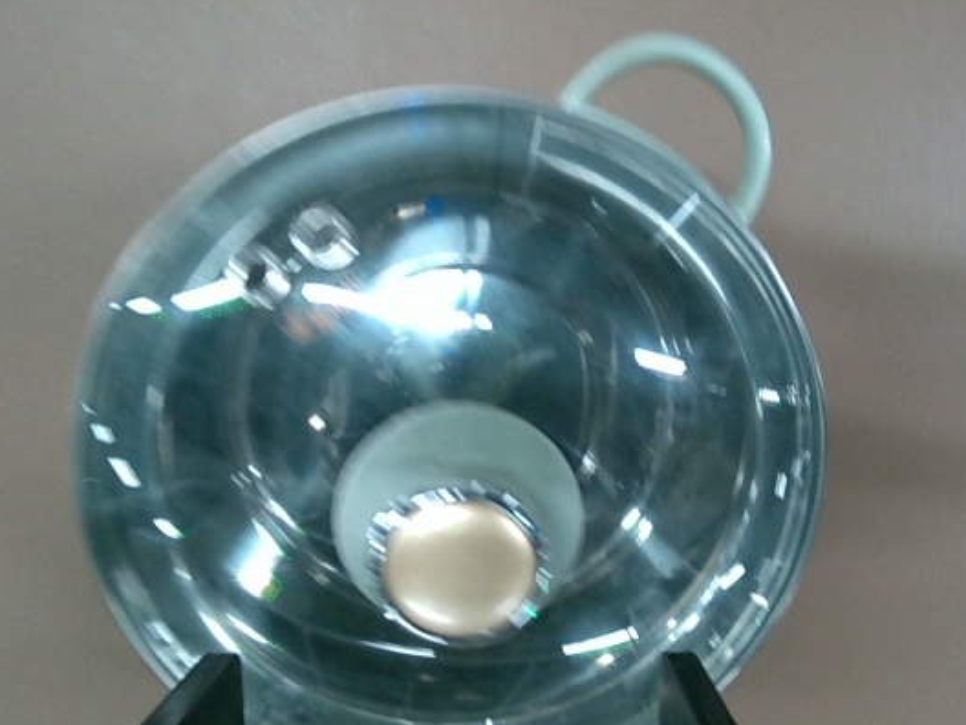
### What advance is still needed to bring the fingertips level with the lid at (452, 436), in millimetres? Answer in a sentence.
Depth-wise, along the approach, the lid at (452, 436) lies in front of the fingers by 34 millimetres.

